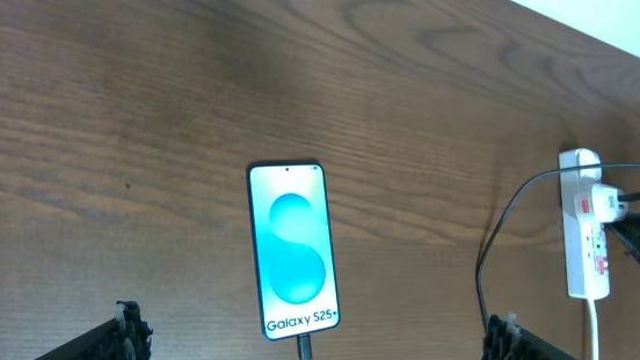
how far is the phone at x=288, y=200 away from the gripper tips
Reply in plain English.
The phone is 25.7 centimeters away.

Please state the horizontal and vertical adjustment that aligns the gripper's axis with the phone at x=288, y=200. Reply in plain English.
Go 2.8 centimeters left and 7.4 centimeters down.

